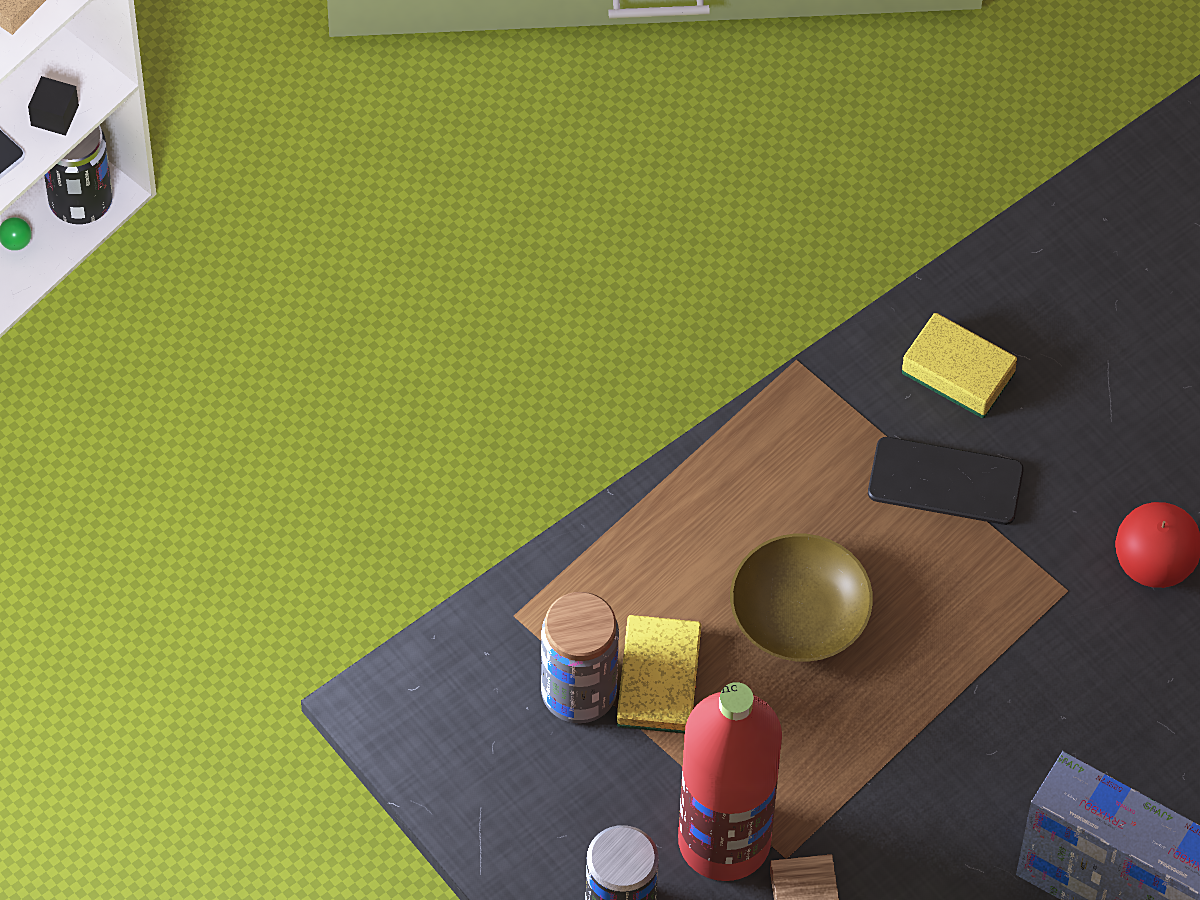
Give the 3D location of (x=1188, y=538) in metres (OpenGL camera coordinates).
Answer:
(0.563, -0.085, -5.138)

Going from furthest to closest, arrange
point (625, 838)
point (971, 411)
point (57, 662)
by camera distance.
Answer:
1. point (57, 662)
2. point (971, 411)
3. point (625, 838)

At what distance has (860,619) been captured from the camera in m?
5.14

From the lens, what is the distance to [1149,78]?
6517 mm

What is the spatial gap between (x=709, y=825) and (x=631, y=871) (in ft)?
0.28

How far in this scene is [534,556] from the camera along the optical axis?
204.59 inches

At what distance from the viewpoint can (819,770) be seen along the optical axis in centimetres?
509.4

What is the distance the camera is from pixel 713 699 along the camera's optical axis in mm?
4837

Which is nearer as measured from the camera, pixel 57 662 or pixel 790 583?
pixel 790 583

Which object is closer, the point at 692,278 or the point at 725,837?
the point at 725,837

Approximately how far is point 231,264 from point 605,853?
163.5 centimetres

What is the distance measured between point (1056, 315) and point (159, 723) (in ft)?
4.27

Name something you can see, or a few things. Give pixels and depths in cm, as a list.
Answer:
- bottle [729, 783]: 484.3 cm

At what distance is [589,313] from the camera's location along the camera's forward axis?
6.35 meters

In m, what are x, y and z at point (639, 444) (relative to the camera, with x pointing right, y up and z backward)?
(0.046, 0.006, -6.273)

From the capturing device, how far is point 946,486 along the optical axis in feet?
17.15

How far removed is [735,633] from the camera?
516.0 centimetres

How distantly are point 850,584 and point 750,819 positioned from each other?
339 millimetres
